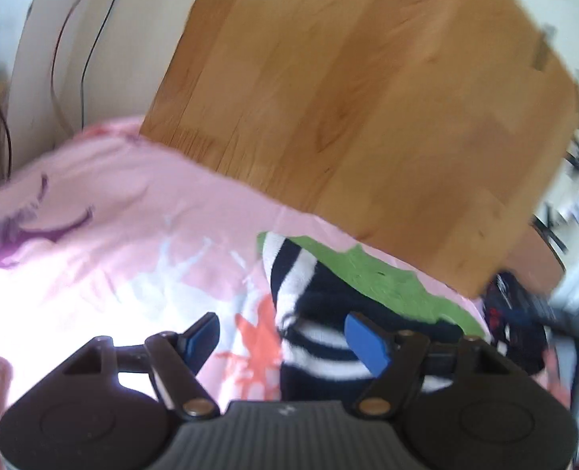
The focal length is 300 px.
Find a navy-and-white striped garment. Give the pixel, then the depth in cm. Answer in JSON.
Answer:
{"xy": [310, 346], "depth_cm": 22.9}

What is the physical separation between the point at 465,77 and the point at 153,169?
47.9 centimetres

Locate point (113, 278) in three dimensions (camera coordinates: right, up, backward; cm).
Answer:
(-13.4, -3.2, -19.7)

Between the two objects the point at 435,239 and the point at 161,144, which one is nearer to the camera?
the point at 161,144

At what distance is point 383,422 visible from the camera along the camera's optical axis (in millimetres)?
53

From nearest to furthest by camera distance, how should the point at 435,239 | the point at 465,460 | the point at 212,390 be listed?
the point at 465,460
the point at 212,390
the point at 435,239

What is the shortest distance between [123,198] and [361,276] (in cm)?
29.9

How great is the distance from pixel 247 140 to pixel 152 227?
22.9 centimetres

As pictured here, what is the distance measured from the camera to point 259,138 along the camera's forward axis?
0.436 m

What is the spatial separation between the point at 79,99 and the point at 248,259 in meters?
0.400

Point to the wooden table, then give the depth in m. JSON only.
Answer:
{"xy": [359, 115], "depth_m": 0.409}

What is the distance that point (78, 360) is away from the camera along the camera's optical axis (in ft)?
0.223

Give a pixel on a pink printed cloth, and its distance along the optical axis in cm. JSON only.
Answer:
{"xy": [120, 230], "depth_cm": 23.9}

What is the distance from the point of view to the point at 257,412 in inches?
2.15

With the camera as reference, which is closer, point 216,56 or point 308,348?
point 308,348

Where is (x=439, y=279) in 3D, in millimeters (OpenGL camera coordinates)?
(302, -87, -542)

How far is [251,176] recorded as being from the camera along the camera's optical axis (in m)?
0.463

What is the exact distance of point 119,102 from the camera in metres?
0.389

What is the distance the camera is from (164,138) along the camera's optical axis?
418 mm

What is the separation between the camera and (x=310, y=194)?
0.477 meters
